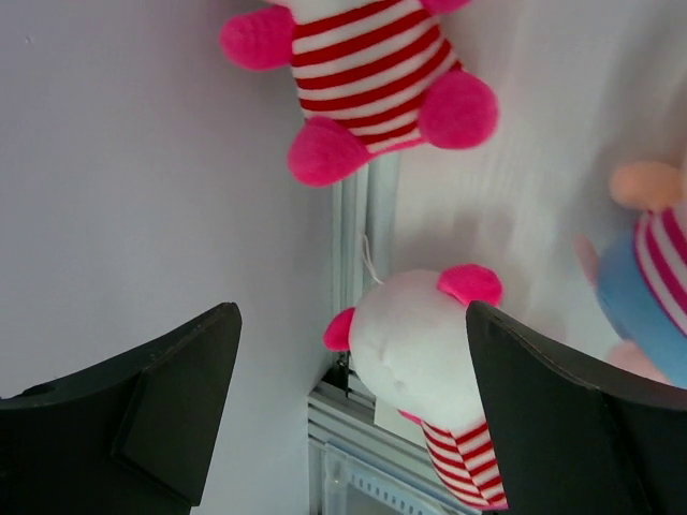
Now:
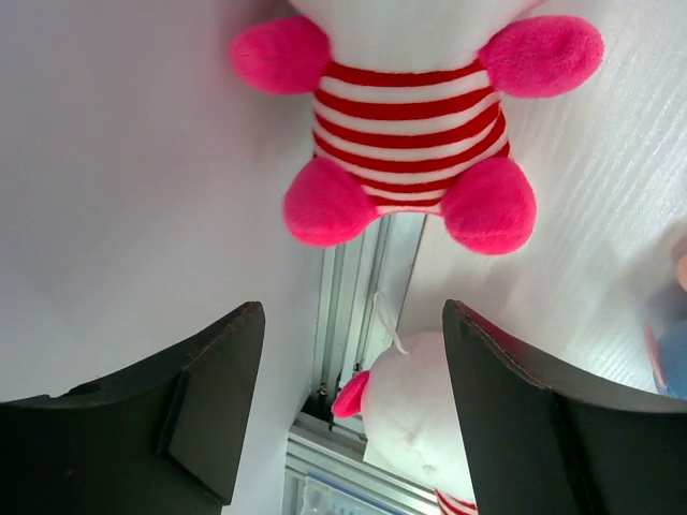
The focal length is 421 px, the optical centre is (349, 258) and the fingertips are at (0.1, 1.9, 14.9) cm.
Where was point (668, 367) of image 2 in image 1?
[604, 278]
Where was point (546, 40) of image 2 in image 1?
out of view
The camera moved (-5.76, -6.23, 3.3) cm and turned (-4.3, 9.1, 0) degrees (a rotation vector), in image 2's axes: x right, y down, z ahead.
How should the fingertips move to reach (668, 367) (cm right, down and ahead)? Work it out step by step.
Same point in image 1: (604, 278)
Lens distortion: small
Corrected for the turn = (604, 278) rotated by (4.3, -9.1, 0) degrees = (520, 246)
Shift in x = 520 - 668 = -148 px
Pixels from centre = 520 - 349 = 171 px
Depth = (focal length · move right - pixels from centre · move ahead) / shift = (421 · (-5.76) - 171 · 3.3) / (-148) = (-2424.96 - 564.3) / (-148) = -2989.26 / (-148) = 20.2 cm
Right of the camera ≈ 15.6 cm
Down from the camera ≈ 5.3 cm
Offset = (right, down, depth) - fingertips = (15.6, 5.3, 20.2) - (0.1, 1.9, 14.9) = (15.5, 3.4, 5.3) cm
Between the fingers? no
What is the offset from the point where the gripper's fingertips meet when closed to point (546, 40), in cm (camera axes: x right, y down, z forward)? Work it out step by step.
Same point in image 1: out of view, so can't triangulate
Depth by eye ≈ 13.6 cm
Right of the camera = (x - centre x) · depth / focal length = (546 - 349) · 13.6 / 421 = 6.4 cm
Down from the camera = (y - centre y) · depth / focal length = (40 - 258) · 13.6 / 421 = -7.0 cm
Offset = (right, down, depth) - fingertips = (6.4, -7.0, 13.6) - (0.1, 1.9, 14.9) = (6.3, -8.9, -1.3) cm
Between the fingers? no
